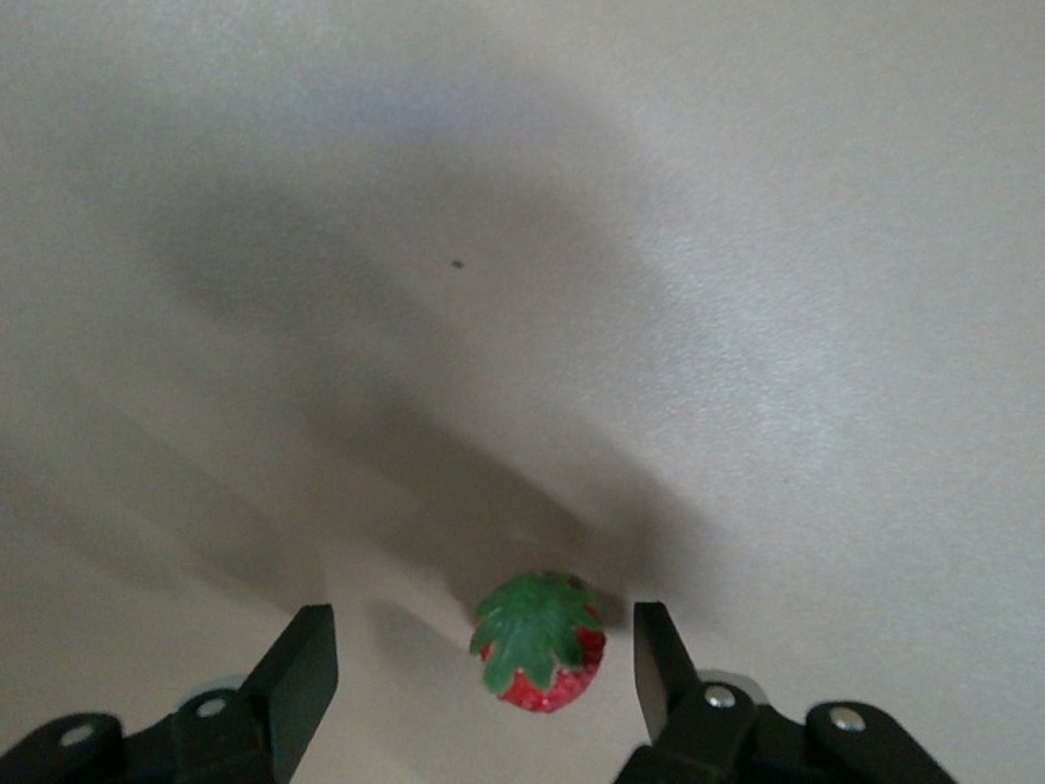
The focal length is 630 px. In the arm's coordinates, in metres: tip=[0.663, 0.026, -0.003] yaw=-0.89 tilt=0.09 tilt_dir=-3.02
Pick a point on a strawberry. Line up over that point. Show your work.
Strawberry: pixel (539, 641)
Going straight down, the gripper lands at: (485, 624)
Gap right in the picture ≈ 0.015 m
Gap up in the picture ≈ 0.011 m (as if seen from straight overhead; perspective puts the point's pixel below the landing spot)
Picture right, in the arm's axes = (cos(yaw), sin(yaw)) = (cos(-0.89), sin(-0.89)) = (0.629, -0.777)
Picture up, in the arm's axes = (-sin(yaw), cos(yaw)) = (0.777, 0.629)
Move = gap right · picture right + gap up · picture up = 0.015 · (0.629, -0.777) + 0.011 · (0.777, 0.629) = (0.018, -0.005) m
Goal = tip + move = (0.663, 0.026) + (0.018, -0.005) = (0.681, 0.021) m
Length of the move = √(0.018² + (-0.005)²) = 0.019 m
Lined up already (within 0.02 m)? 0.019 < 0.02, so yes
